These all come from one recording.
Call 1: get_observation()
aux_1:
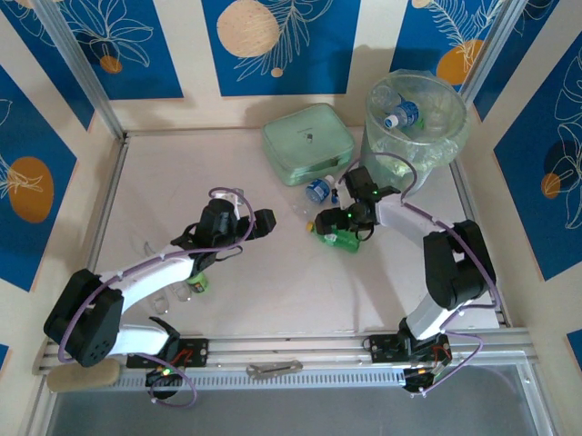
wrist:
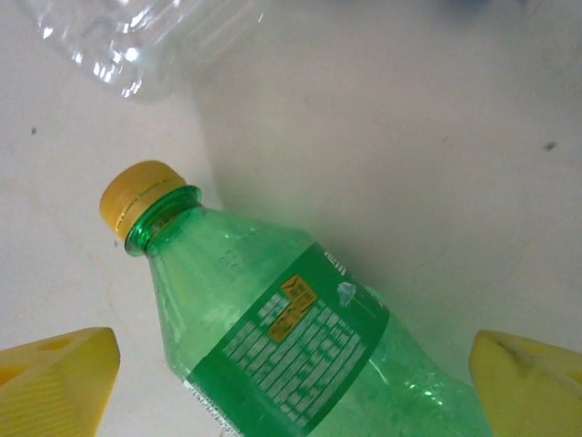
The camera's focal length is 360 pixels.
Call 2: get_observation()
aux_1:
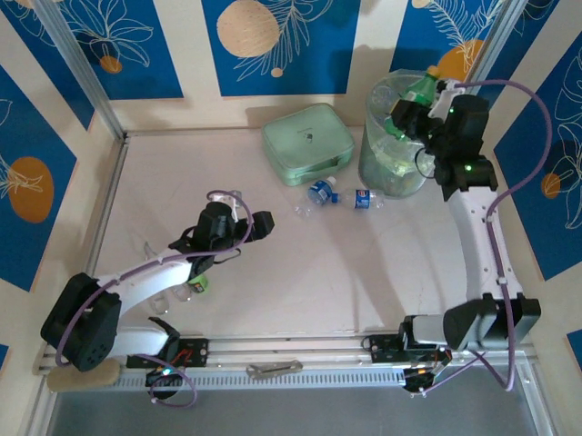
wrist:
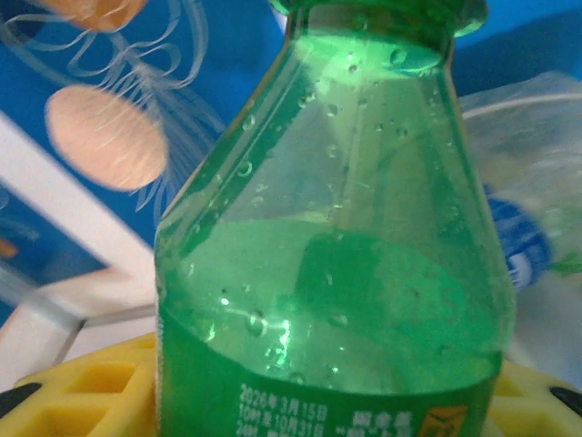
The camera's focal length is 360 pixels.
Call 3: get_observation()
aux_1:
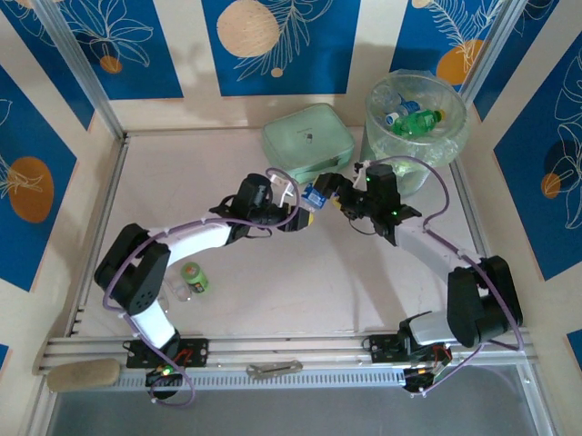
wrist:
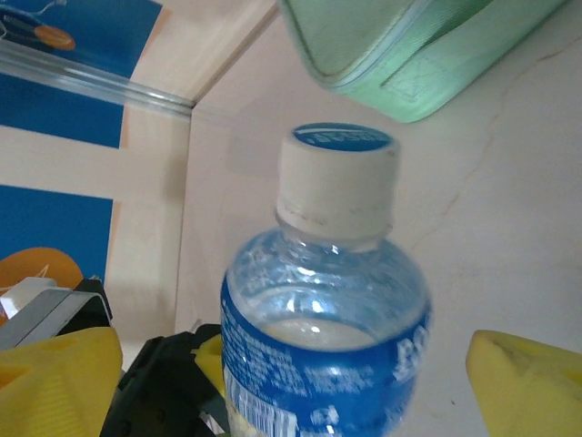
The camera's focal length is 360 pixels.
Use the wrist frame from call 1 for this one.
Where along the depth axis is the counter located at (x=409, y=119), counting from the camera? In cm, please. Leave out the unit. 13
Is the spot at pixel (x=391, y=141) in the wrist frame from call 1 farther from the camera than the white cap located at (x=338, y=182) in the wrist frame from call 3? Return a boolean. True
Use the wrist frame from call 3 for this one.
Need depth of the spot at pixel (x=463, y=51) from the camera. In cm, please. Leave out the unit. 20
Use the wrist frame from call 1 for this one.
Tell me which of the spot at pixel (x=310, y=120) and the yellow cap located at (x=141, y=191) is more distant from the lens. spot at pixel (x=310, y=120)
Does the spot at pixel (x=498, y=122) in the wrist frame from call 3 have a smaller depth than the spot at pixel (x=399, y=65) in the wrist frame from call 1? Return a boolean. False
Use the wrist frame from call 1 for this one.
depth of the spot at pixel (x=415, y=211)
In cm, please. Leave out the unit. 13
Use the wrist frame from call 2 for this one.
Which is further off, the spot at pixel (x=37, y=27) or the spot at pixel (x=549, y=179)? spot at pixel (x=37, y=27)
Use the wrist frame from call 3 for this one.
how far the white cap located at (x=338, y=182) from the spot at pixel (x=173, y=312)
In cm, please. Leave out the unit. 76
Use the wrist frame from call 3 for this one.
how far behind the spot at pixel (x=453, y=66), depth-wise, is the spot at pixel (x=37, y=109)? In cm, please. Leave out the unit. 45
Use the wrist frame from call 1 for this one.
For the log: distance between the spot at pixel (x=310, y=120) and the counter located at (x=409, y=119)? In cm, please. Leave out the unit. 4
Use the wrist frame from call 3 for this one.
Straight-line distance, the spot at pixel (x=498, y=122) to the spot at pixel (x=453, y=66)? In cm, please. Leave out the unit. 5
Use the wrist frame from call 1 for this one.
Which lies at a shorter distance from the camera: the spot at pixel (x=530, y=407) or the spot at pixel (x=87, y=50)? spot at pixel (x=530, y=407)
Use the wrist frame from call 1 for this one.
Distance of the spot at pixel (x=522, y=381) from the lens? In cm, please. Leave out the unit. 7
